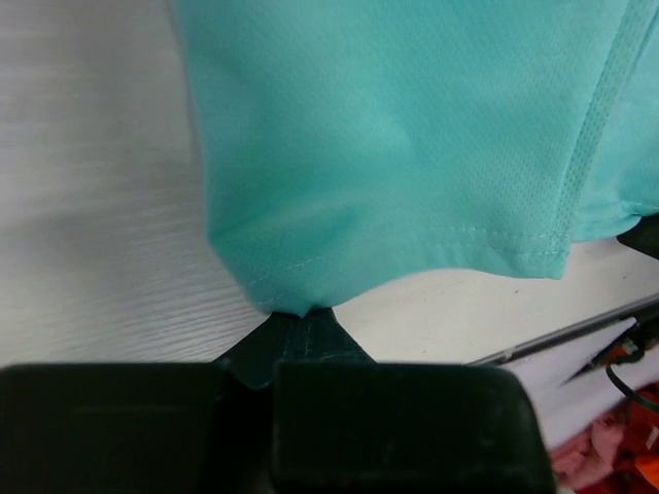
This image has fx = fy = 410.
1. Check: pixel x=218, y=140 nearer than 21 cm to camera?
Yes
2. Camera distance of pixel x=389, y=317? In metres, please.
Around 0.189 m
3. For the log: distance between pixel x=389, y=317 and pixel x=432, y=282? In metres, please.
Around 0.026 m
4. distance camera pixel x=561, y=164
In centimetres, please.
Around 13.0 cm
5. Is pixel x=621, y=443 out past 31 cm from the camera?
Yes
